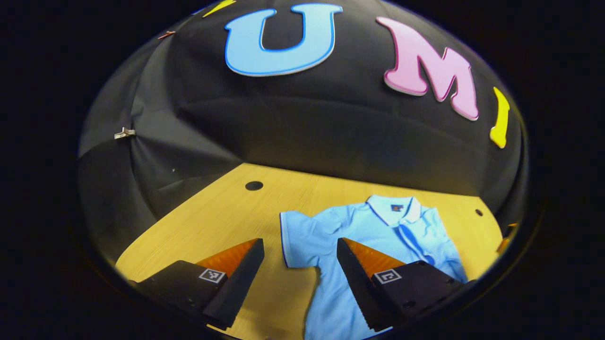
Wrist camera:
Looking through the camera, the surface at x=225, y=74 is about 286 millimeters away.
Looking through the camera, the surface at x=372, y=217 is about 320 millimeters away.
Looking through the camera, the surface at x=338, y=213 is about 327 millimeters away.
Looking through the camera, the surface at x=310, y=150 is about 421 millimeters away.
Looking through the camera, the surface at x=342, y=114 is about 322 millimeters away.
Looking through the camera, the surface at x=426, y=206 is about 339 millimeters away.
